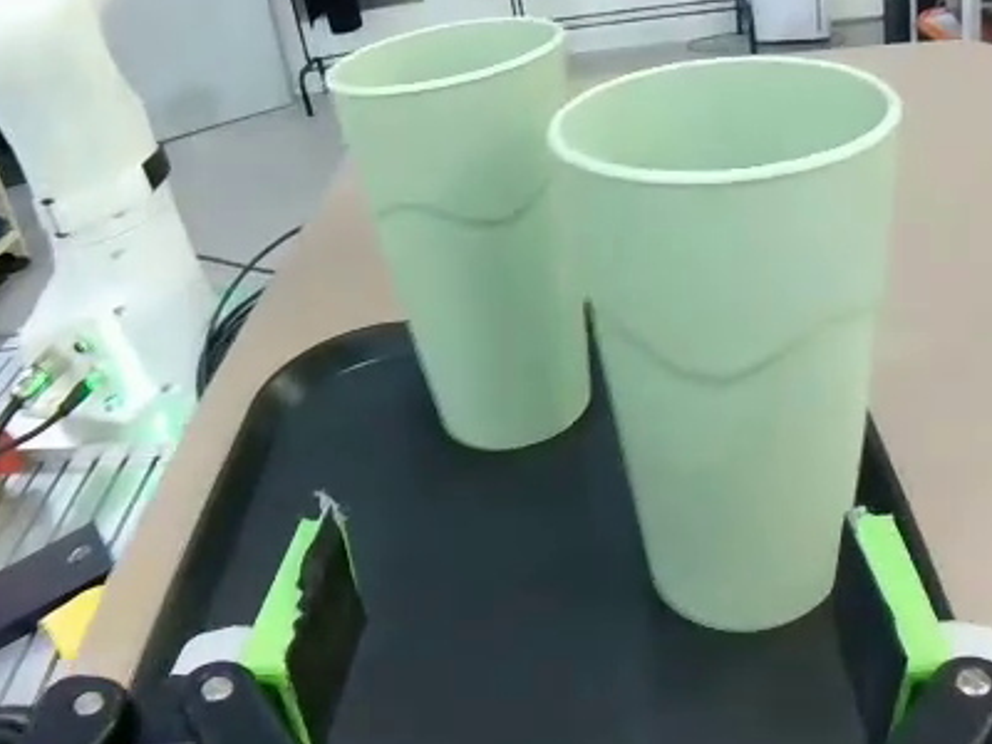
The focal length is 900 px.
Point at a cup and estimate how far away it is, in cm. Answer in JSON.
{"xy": [442, 107], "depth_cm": 27.9}
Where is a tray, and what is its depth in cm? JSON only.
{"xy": [527, 685], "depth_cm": 25.8}
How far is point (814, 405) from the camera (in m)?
0.219
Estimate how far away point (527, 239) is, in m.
0.313
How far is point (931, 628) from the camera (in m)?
0.102
